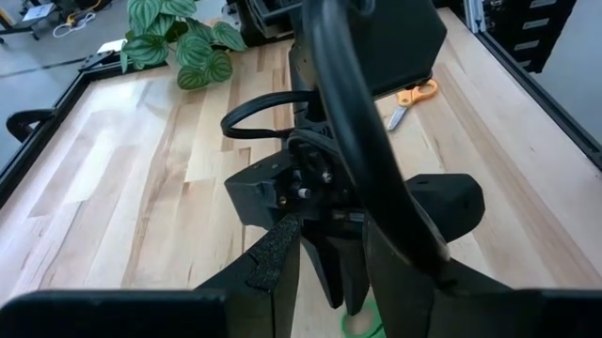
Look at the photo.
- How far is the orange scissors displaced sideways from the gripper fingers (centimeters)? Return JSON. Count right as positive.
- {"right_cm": 15.3}
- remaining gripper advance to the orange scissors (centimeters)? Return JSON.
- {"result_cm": 32.4}
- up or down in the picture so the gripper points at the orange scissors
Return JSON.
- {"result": "up"}
